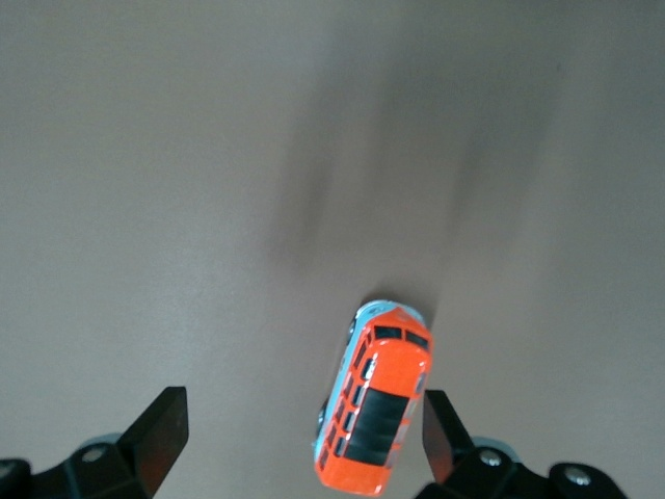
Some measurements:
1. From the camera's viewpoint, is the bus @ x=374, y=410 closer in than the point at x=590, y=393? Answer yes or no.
yes
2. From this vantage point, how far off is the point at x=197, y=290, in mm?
It's 278 mm away.
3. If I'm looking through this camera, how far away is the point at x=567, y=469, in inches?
Its depth is about 3.9 in.
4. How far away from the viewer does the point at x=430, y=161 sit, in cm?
Around 27.2 cm.
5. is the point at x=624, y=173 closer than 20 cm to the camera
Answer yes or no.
no
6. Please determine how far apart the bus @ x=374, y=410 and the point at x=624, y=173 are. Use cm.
About 23.9 cm, straight-line.
